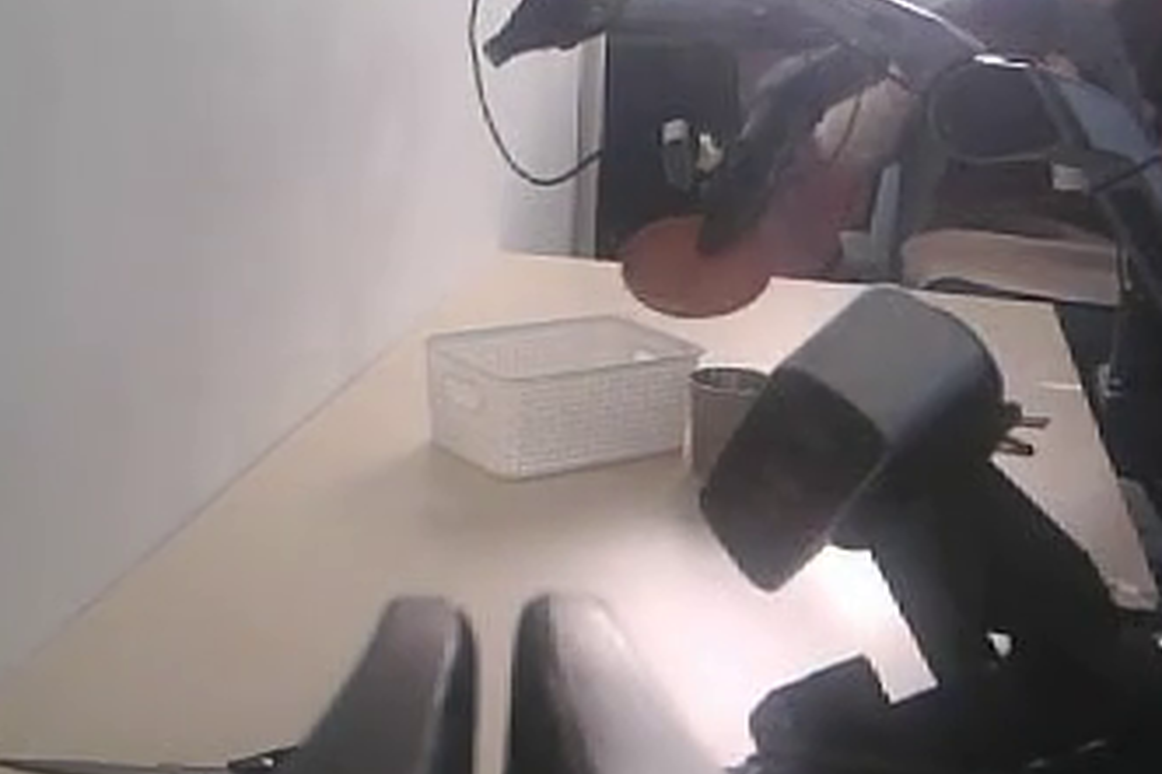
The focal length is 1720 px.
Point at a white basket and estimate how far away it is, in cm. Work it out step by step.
Location: (533, 401)
Edges: (433, 411), (687, 383)
Apparent size = sqrt((687 - 433)^2 + (411 - 383)^2) = 256 px
Physical size ≈ 18.5 cm
Distance from the camera = focal length * physical size / apparent size = 1720 * 18.5 / 256 = 124.3 cm
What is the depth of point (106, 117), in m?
0.950
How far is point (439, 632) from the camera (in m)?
0.111
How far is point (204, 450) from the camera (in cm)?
115.1
